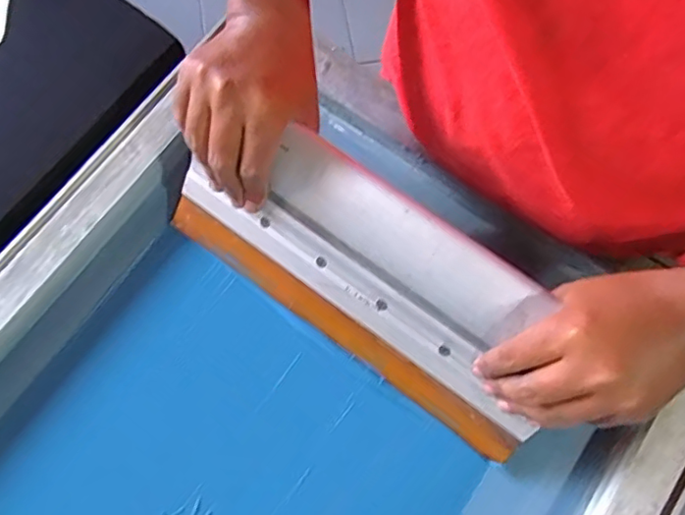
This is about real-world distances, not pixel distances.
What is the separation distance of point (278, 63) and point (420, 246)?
0.14 metres

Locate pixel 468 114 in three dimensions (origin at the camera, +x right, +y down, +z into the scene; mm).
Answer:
(82, -92, 368)

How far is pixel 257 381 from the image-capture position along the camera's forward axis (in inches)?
16.47

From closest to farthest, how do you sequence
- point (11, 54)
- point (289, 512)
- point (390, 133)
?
point (289, 512) → point (390, 133) → point (11, 54)

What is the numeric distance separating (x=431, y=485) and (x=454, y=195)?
0.703 feet

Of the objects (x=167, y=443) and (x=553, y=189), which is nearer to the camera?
(x=553, y=189)

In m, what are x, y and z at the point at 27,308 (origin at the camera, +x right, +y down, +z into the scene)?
(-0.224, 0.036, 0.406)

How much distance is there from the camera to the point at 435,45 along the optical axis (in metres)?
0.36

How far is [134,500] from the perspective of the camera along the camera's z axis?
1.284ft

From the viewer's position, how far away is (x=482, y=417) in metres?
0.39

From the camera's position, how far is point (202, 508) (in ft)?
1.28

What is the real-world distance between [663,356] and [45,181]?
456 millimetres

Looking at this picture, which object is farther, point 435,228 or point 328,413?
point 328,413

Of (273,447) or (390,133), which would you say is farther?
(390,133)

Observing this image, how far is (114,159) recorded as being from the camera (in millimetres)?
437

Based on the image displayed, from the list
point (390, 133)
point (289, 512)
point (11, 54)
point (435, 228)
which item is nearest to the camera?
point (435, 228)

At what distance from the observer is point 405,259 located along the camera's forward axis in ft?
1.16

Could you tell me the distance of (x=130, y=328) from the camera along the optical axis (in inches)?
16.78

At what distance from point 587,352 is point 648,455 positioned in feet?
0.44

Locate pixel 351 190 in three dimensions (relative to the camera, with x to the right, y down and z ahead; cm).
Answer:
(0.6, -4.2, 35.6)

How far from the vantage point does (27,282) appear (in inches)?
15.99

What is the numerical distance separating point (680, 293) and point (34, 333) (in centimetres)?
43.5

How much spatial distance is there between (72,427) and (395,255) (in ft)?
0.85
